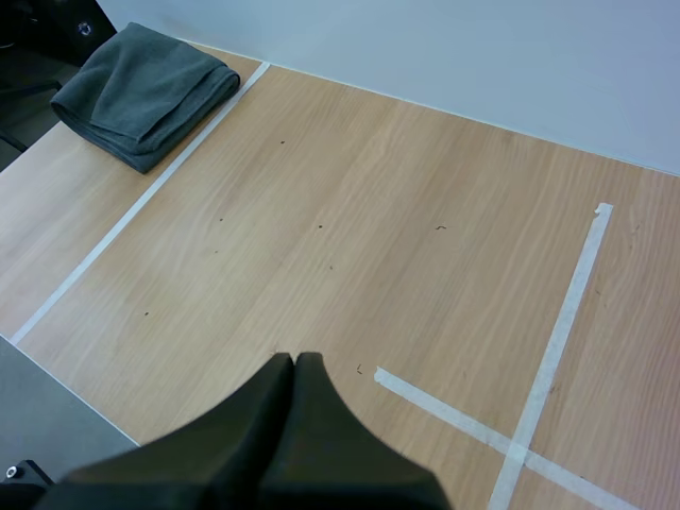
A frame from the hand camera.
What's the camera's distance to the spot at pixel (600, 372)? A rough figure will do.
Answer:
32 centimeters
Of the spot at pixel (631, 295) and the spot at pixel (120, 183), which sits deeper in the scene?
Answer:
the spot at pixel (120, 183)
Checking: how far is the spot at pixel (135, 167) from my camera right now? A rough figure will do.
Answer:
48 centimeters
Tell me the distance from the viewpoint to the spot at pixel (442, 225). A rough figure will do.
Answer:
40 centimeters
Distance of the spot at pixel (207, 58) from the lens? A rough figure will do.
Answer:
53 centimeters
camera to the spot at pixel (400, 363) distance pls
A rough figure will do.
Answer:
34 centimeters
